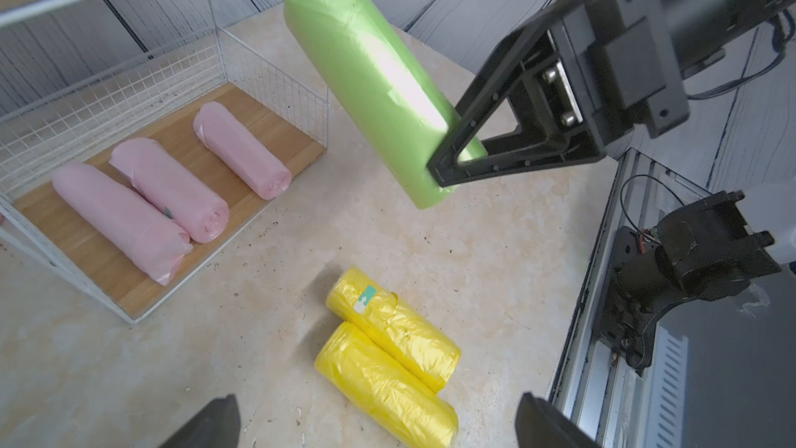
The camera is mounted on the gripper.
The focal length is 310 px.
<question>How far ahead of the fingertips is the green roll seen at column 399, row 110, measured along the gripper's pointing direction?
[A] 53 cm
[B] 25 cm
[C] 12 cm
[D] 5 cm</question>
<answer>C</answer>
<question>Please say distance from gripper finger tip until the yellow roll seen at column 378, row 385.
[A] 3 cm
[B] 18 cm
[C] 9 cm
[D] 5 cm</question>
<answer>B</answer>
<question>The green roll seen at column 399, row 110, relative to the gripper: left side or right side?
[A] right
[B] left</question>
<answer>A</answer>
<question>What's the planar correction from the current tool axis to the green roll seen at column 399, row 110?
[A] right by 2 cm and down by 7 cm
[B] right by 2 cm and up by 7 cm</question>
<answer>B</answer>
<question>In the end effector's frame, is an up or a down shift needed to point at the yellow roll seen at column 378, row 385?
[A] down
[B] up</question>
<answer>A</answer>
